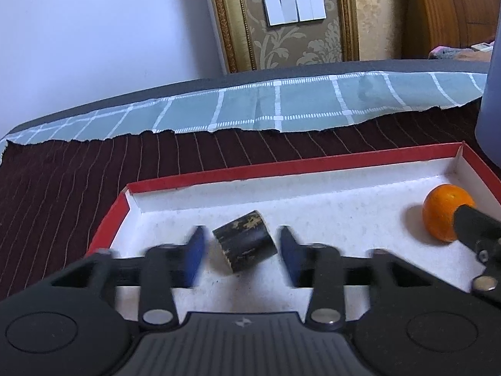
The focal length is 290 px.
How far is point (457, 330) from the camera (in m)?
0.04
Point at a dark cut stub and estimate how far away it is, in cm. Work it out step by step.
Location: (245, 246)
Edges: (222, 254), (268, 230)
Size in the image = √((268 - 222)² + (254 - 230)²) = 52 px
Physical size ≈ 3.3 cm
Depth = focal length × physical size / size in the image = 290 × 3.3 / 52 = 18.4 cm
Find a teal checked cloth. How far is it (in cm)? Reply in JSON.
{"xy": [283, 101], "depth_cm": 40.1}
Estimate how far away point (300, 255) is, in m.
0.11
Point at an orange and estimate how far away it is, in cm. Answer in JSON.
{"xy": [444, 212], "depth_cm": 16.0}
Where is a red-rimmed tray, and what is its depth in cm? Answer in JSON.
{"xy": [295, 169], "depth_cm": 22.8}
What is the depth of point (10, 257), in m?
0.23
